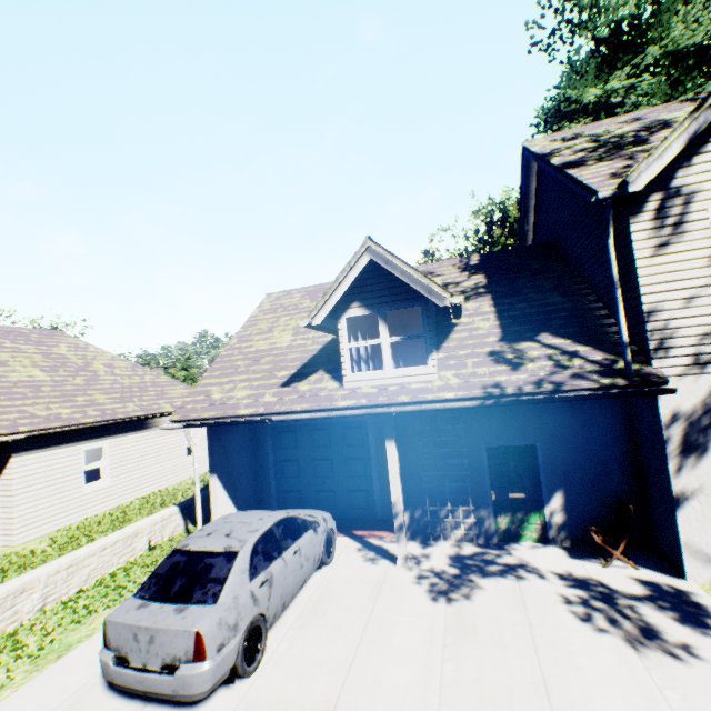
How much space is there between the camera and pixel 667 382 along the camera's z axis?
6102 mm

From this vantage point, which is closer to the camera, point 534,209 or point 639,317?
point 639,317

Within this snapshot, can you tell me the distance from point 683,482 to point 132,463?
1750 cm

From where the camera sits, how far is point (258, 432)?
1141 cm

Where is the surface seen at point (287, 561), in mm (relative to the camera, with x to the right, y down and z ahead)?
(-1195, 3605, 6219)

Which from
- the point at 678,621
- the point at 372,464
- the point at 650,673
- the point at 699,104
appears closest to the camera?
the point at 650,673

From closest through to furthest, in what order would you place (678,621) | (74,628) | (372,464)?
(678,621)
(74,628)
(372,464)

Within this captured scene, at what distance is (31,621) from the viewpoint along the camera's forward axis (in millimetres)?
6852

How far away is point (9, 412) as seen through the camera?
37.6 feet

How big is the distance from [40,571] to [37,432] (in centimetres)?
594

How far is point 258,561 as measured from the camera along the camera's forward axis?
5695 mm

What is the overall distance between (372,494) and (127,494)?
10764mm

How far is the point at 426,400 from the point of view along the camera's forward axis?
23.7 feet

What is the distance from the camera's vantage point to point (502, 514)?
815 centimetres

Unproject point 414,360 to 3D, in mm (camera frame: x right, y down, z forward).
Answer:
(1356, 114, 8109)

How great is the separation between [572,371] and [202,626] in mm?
7207

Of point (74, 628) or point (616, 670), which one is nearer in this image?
point (616, 670)

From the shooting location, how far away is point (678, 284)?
630cm

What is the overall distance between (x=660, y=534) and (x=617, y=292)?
4.70 m

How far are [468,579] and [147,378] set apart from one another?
17.5 m

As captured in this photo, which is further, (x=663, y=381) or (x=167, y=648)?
(x=663, y=381)

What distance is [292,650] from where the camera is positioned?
17.7 feet

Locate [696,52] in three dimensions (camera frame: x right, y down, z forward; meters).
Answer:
(28.52, -25.36, 29.78)
